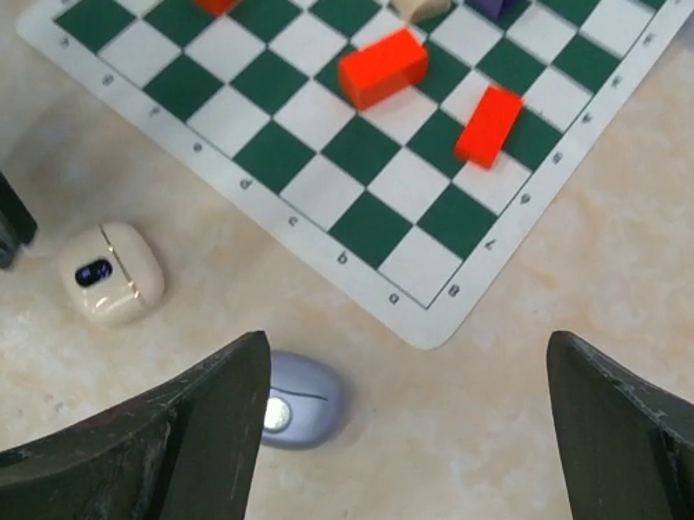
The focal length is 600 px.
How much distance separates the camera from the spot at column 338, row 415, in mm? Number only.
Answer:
311
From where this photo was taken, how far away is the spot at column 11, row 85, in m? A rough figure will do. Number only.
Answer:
0.39
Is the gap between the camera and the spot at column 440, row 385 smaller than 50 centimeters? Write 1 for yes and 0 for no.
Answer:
1
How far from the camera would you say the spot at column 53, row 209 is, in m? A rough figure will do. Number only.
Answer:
0.37
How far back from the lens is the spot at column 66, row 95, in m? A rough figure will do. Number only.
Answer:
0.39
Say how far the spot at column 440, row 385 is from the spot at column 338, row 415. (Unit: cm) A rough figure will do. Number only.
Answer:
6
